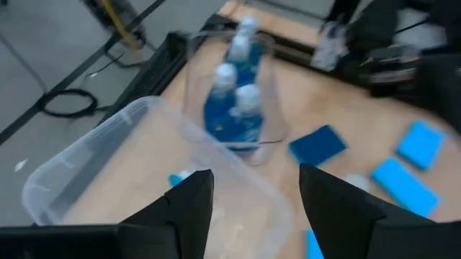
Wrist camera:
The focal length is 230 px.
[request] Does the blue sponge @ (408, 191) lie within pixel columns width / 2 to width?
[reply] yes
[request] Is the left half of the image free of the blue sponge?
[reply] yes
